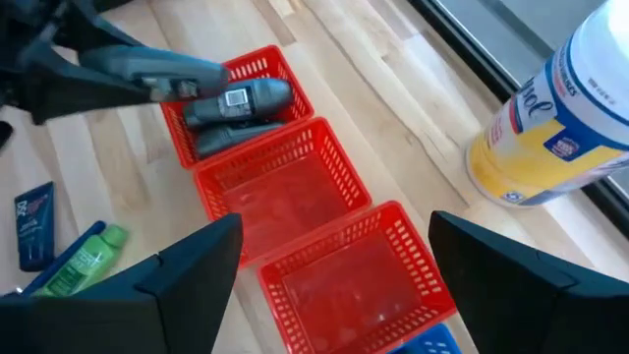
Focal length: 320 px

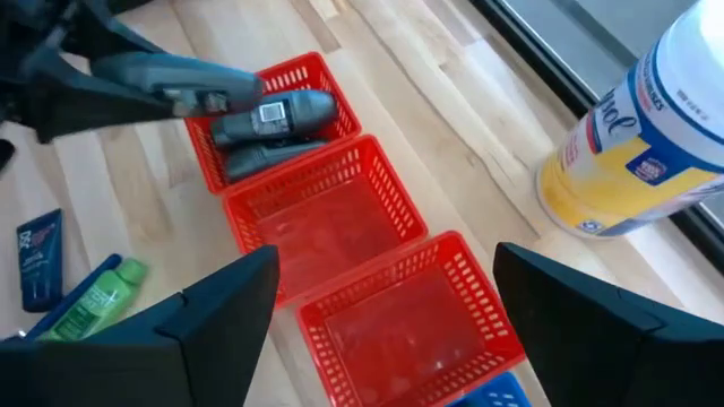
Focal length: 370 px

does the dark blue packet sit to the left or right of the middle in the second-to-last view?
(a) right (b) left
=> b
